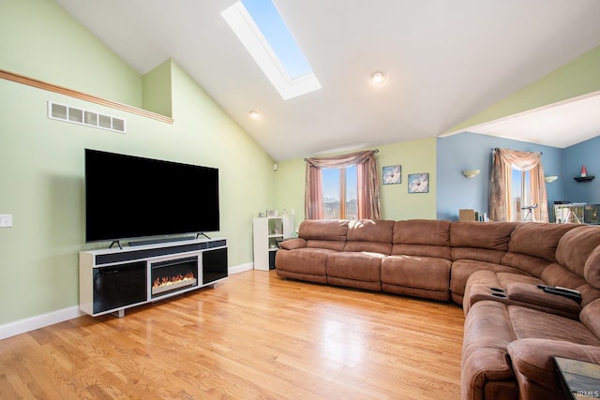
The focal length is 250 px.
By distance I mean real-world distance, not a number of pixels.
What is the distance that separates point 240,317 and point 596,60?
14.5ft

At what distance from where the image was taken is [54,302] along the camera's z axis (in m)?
2.62

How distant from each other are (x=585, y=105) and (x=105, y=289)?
23.9 ft

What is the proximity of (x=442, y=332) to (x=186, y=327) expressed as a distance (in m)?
2.40

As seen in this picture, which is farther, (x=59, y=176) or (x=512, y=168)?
(x=512, y=168)

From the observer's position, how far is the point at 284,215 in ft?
17.1

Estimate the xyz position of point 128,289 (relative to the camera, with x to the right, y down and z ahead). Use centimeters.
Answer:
(-185, 97, 275)

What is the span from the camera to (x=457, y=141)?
179 inches

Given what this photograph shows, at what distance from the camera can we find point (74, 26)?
3.35 meters

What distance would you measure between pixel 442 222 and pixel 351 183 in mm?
1818

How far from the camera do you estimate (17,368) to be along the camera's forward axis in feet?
6.14

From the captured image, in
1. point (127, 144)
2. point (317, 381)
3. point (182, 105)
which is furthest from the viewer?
point (182, 105)

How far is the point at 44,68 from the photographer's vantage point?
303 cm

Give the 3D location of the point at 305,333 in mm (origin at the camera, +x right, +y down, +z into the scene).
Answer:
(47, 1210, 2314)

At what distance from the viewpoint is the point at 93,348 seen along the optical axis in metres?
2.12

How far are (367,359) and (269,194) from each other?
13.5ft

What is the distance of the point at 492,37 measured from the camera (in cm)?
257

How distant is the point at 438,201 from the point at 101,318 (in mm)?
4776

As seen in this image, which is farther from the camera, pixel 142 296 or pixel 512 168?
pixel 512 168

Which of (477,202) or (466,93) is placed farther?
(477,202)

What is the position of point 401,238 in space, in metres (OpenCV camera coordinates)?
(1.52, 0.58, 3.81)

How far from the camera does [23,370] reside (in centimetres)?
185

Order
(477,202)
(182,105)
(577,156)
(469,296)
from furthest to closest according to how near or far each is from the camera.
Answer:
(577,156) → (477,202) → (182,105) → (469,296)
